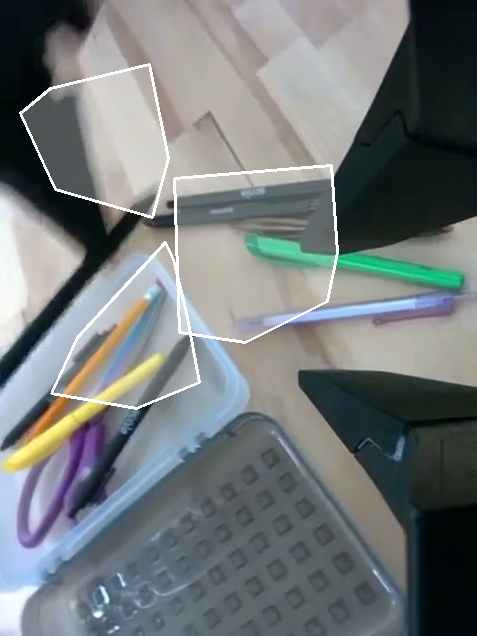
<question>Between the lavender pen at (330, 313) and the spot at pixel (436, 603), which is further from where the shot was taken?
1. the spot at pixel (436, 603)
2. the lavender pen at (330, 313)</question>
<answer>2</answer>
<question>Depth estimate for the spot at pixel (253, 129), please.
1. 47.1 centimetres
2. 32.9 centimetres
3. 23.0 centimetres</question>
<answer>2</answer>
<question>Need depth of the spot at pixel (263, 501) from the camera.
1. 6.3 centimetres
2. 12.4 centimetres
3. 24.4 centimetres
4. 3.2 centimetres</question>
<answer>3</answer>
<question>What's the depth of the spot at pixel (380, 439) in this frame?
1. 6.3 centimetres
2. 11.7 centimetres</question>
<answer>1</answer>
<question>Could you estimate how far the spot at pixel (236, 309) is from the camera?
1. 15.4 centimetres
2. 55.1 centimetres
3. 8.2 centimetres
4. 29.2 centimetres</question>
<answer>4</answer>
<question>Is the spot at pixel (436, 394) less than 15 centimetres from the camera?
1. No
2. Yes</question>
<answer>2</answer>
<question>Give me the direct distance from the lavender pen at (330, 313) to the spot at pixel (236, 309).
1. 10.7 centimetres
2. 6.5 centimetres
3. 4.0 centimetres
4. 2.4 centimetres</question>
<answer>2</answer>
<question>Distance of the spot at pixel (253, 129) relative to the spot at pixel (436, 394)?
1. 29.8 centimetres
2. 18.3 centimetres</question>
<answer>1</answer>
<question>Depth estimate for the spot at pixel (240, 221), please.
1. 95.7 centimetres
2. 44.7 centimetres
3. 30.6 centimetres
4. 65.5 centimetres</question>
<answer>3</answer>
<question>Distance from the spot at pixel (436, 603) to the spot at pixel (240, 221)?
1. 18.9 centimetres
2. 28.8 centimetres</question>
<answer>2</answer>
